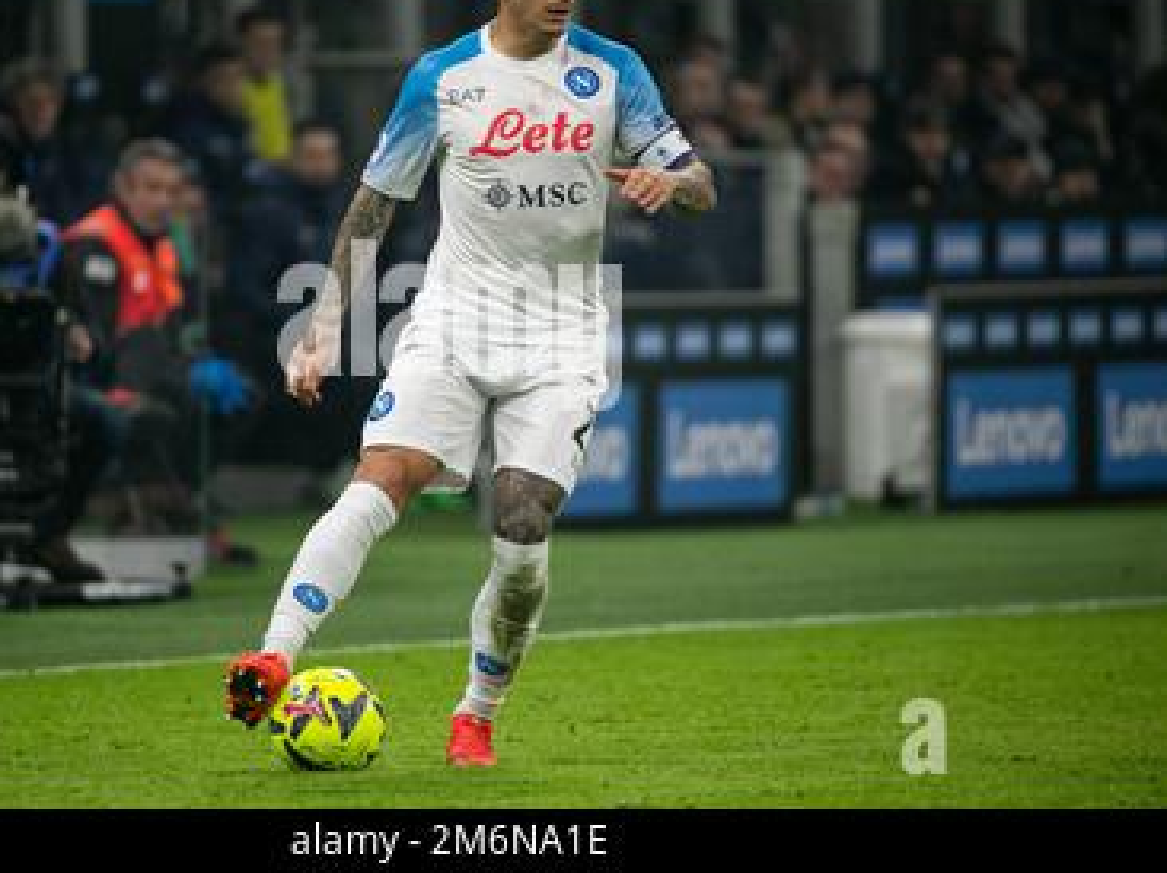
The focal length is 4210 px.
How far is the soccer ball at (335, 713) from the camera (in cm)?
1121.9
